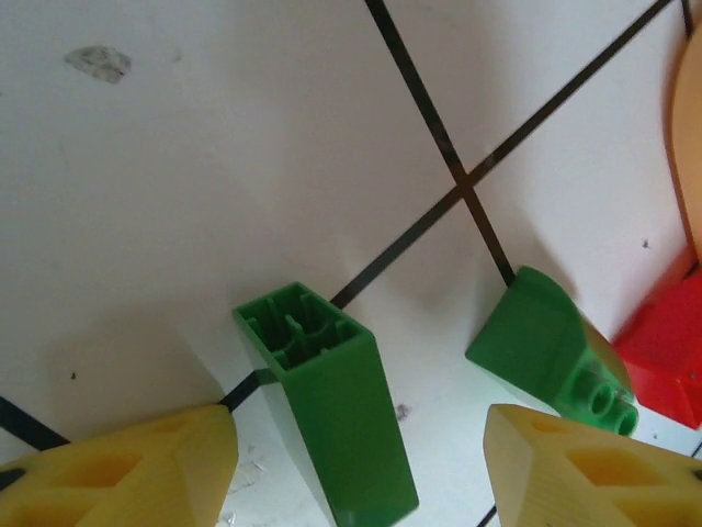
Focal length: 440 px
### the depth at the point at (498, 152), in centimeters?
Depth: 11.0 cm.

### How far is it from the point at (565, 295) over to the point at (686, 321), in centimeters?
Somewhere around 6.9 cm.

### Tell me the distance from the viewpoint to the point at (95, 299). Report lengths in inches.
About 3.0 in.

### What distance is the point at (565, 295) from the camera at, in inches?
4.3 in from the camera.

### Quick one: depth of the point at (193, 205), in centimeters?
Around 7.9 cm.

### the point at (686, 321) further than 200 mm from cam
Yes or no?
no

